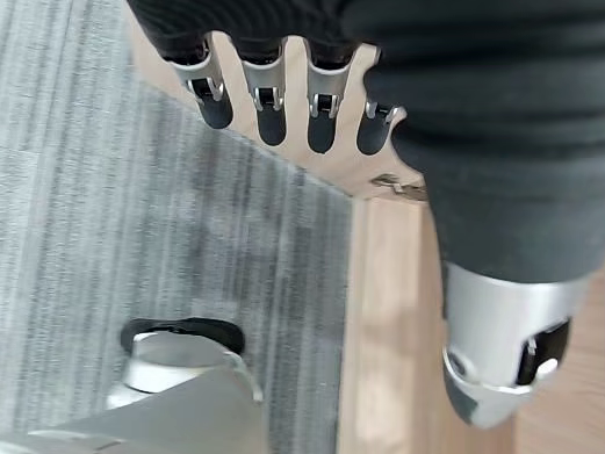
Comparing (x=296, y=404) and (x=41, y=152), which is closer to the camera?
(x=41, y=152)

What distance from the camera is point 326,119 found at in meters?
0.167

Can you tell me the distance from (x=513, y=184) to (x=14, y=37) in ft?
2.428

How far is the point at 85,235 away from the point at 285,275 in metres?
0.326

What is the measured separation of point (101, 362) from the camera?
544mm

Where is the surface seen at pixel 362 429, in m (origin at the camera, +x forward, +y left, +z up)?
(0.619, -0.102, -0.345)

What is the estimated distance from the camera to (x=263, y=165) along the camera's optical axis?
65.8 cm

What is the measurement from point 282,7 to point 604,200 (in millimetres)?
62

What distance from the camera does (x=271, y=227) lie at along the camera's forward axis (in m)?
0.652

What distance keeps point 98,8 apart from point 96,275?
43.1 cm

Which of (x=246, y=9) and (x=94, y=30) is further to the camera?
(x=94, y=30)

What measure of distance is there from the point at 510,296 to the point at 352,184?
0.588 meters

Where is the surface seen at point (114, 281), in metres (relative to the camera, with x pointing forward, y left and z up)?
(0.561, 0.292, -0.085)

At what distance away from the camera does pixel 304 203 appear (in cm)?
67.8

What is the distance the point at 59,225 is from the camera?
546 millimetres

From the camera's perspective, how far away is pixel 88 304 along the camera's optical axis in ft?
1.794

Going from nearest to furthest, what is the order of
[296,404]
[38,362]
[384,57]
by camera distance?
[384,57]
[38,362]
[296,404]

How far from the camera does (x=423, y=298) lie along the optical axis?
67.9cm

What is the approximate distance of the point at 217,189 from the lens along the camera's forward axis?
0.626 metres

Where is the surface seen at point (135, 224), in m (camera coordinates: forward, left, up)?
(0.579, 0.267, 0.004)

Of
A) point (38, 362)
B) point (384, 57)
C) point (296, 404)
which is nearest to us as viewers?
point (384, 57)

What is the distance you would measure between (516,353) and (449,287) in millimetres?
17

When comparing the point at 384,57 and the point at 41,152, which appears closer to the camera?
the point at 384,57
